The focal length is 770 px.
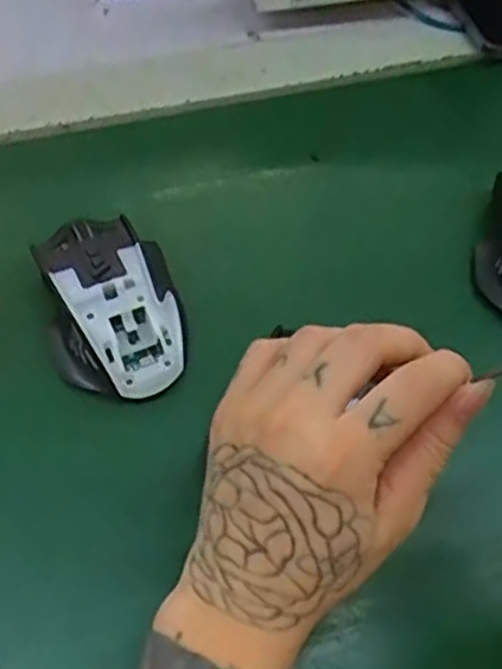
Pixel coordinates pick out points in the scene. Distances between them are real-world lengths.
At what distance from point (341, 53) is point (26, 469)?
1.223ft

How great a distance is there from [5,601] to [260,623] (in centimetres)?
14.7

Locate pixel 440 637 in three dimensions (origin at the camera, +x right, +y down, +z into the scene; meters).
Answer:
(0.106, 0.170, 0.434)

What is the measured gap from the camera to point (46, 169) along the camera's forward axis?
72.7 centimetres

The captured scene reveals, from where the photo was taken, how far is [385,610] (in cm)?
44.0

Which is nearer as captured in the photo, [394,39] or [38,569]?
[38,569]

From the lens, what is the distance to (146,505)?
38.8 centimetres

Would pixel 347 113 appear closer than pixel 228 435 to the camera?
No

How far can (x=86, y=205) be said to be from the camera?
75.1 cm

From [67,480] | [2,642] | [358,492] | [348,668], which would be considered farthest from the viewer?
[348,668]

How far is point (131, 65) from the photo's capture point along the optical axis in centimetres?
55.0

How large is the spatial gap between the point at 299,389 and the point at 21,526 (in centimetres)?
18.0

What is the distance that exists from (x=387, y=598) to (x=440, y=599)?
29mm

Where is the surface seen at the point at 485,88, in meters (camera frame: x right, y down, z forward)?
(0.187, -0.196, 0.628)

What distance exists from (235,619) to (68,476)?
0.476 feet

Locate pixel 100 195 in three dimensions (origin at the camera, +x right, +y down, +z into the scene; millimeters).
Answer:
(-146, -135, 747)

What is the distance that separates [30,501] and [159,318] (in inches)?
4.55

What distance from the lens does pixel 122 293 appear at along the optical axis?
16.27 inches

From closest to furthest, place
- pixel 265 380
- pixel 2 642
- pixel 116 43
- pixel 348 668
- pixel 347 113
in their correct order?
pixel 265 380
pixel 2 642
pixel 348 668
pixel 116 43
pixel 347 113

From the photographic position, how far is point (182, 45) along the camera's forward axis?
565 millimetres

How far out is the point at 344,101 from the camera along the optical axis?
2.130 ft

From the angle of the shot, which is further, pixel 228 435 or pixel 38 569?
pixel 38 569

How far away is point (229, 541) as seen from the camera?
0.288 metres
